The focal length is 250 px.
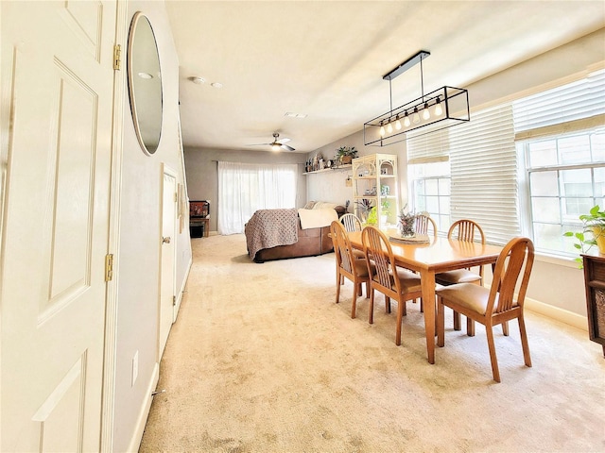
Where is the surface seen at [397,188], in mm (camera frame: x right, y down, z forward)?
(1706, -688, 4570)

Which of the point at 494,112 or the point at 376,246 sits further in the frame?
the point at 494,112

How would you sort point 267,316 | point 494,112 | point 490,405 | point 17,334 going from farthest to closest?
point 494,112
point 267,316
point 490,405
point 17,334

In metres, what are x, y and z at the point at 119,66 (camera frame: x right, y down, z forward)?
(-0.69, -0.60, 0.95)

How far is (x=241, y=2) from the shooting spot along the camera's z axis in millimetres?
1910

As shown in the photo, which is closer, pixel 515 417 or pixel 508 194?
pixel 515 417

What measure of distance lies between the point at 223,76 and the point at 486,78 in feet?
10.5

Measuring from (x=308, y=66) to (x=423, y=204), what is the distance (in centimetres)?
277

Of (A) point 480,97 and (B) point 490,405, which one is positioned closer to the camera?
(B) point 490,405

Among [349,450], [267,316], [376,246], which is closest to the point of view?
[349,450]

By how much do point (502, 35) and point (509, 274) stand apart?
2.16 meters

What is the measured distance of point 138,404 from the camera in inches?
49.0

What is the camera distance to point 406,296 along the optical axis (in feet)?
6.66

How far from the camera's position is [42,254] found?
1.75 feet

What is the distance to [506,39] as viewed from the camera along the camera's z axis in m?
2.31

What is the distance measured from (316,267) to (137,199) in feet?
11.1

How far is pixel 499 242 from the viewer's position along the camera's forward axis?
10.2ft

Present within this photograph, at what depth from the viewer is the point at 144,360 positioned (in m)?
1.38

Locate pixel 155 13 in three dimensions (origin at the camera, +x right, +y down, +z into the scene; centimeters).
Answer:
(-93, -135, 161)

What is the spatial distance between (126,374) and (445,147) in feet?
13.9

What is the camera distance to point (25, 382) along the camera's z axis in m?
0.46

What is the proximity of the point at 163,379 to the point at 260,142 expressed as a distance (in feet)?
20.2

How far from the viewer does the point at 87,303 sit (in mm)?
744
